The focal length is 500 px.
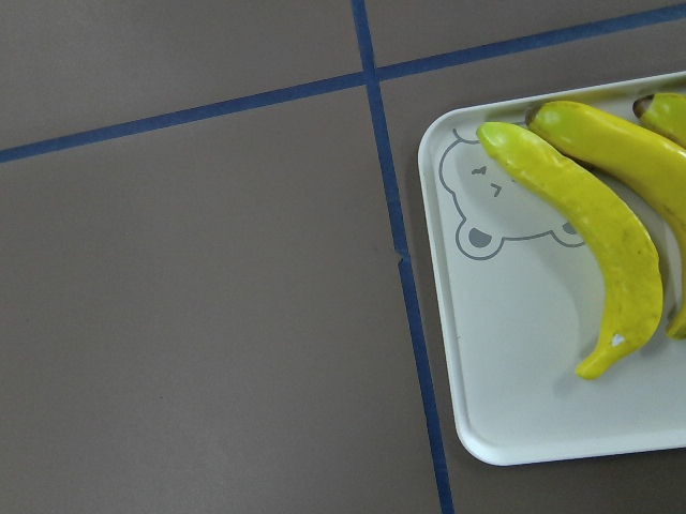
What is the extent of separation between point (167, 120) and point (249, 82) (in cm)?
7.1

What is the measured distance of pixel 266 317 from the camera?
397 mm

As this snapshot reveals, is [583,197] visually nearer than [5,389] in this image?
Yes

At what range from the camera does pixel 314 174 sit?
383 mm

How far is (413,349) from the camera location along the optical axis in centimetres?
38.7

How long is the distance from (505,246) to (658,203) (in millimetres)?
104

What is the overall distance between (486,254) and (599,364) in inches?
4.37

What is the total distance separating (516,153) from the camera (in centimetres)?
33.8

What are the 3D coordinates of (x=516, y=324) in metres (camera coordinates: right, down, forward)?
(0.130, 0.049, 0.376)

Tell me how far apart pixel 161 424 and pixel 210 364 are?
6.8 centimetres

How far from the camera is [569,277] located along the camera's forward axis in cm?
37.1

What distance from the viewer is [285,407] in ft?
1.318

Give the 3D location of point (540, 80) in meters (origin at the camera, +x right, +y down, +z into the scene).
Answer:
(0.143, -0.130, 0.361)

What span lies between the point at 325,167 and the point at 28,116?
9.73 inches

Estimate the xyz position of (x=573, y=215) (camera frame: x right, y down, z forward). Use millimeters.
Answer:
(158, -30, 342)

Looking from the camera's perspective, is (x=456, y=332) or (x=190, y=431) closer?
(x=456, y=332)

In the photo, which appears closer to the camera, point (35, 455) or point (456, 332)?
point (456, 332)

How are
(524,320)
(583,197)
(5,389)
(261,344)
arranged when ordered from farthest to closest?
(5,389) > (261,344) > (524,320) > (583,197)

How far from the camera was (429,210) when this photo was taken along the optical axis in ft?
1.196

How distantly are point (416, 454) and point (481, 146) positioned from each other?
9.59 inches

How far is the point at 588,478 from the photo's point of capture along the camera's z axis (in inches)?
15.03

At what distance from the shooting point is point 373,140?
0.376m

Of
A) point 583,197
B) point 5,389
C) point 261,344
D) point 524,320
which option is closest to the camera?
point 583,197
